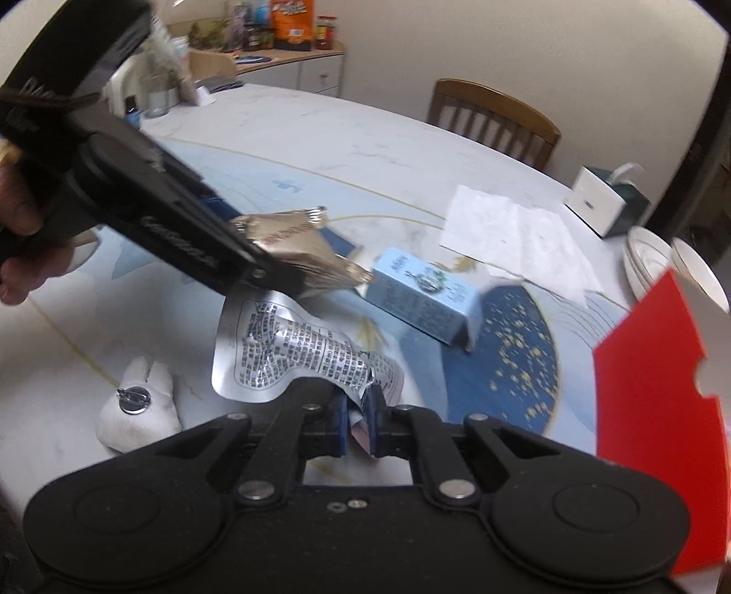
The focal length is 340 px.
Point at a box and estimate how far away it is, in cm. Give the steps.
Position in the image: (407, 287)
Edges: (413, 326), (441, 270)
Size in pixels = √((441 - 413)² + (326 - 270)²) = 63 px
Actual size ≈ 4.3 cm
Distance from the camera = focal length × actual size / size in pixels = 340 × 4.3 / 63 = 23.2 cm
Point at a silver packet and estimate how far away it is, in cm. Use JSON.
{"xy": [270, 343], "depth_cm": 14.4}
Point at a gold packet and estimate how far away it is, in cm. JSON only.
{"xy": [290, 236], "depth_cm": 20.5}
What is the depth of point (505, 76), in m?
0.857
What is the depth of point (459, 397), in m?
0.209
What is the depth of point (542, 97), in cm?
85.2
